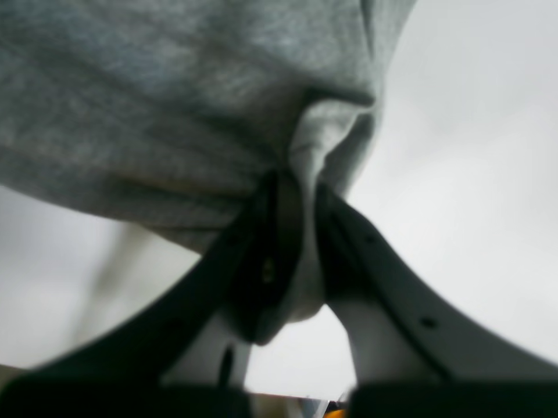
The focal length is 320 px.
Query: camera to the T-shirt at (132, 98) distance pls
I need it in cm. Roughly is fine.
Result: 11 centimeters
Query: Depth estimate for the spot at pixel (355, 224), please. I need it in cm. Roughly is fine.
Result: 9 centimeters
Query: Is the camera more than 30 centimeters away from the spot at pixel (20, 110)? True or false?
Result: False
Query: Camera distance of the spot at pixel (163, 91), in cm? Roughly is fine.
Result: 11 centimeters
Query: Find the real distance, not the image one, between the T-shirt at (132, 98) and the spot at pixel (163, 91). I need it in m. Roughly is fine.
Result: 0.01 meters
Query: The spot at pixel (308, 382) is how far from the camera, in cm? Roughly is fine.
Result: 21 centimeters
